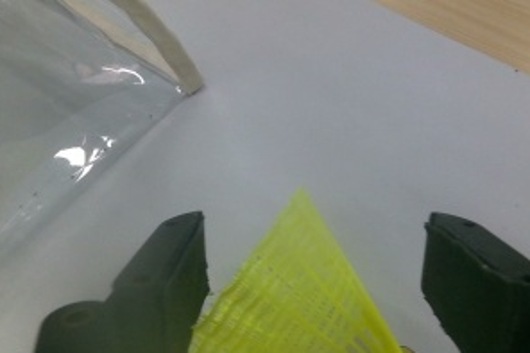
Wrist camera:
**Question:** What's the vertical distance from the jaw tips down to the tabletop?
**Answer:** about 39 mm

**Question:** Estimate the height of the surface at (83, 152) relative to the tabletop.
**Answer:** about 0 mm

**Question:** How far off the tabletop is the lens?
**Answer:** about 142 mm

